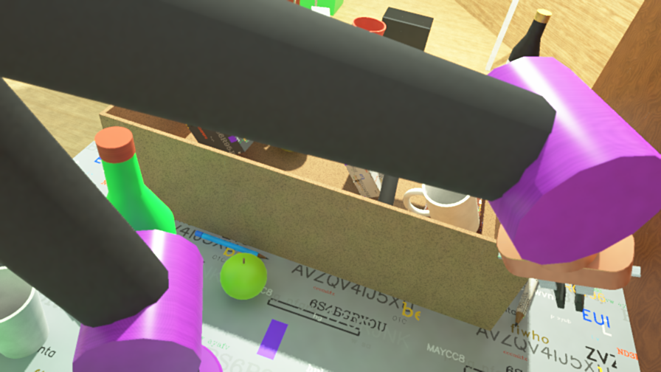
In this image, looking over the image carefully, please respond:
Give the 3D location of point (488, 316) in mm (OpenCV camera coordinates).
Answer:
(218, 180, 631)

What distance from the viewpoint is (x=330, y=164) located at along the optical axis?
86.2 centimetres

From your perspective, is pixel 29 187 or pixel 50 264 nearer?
pixel 29 187

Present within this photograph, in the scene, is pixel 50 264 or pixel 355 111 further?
pixel 50 264

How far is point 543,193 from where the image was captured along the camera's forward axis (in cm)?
24.3

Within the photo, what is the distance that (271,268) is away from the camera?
2.228ft

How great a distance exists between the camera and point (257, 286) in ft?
1.992

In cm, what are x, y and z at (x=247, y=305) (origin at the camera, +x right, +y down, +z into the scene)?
(-11.5, 16.5, 63.0)

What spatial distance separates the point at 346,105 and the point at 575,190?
0.134 meters

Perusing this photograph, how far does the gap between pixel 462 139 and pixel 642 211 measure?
0.129 meters

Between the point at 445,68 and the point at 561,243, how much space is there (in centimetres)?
13.4

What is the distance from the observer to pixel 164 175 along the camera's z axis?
659 mm

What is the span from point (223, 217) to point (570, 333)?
53.7cm

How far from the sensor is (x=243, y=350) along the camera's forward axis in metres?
0.583

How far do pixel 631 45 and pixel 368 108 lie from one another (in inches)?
40.57

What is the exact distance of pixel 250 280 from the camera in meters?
0.600

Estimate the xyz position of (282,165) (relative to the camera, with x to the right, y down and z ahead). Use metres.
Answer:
(-0.089, -0.038, 0.842)

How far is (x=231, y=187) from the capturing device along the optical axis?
24.80 inches

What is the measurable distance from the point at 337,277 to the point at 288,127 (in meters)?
0.494

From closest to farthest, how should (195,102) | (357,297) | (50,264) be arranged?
(195,102)
(50,264)
(357,297)

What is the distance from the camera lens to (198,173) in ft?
2.078

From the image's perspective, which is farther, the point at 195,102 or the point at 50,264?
the point at 50,264

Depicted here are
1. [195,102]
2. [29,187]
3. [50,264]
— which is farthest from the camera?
[50,264]
